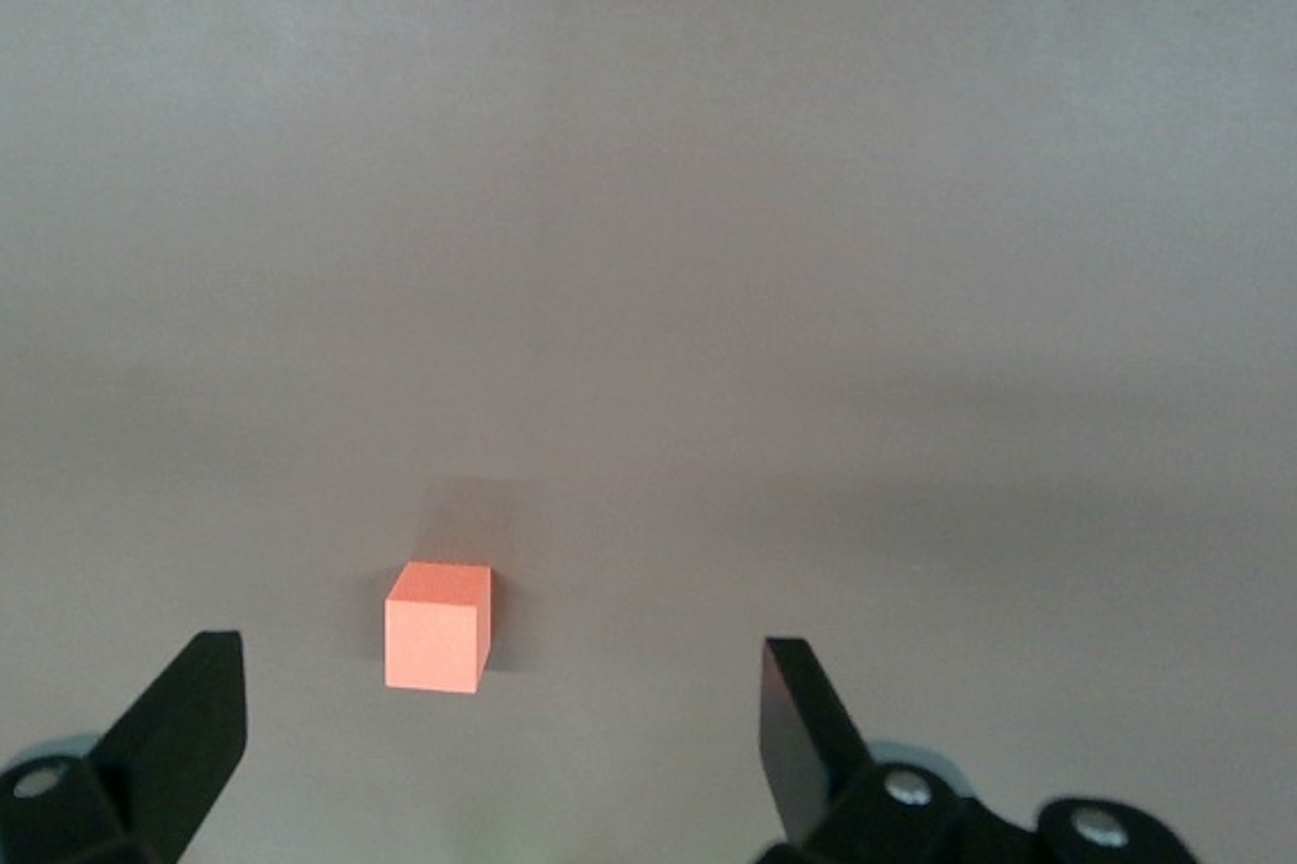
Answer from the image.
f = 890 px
the orange block at (438, 603) grasp width: 0.068 metres
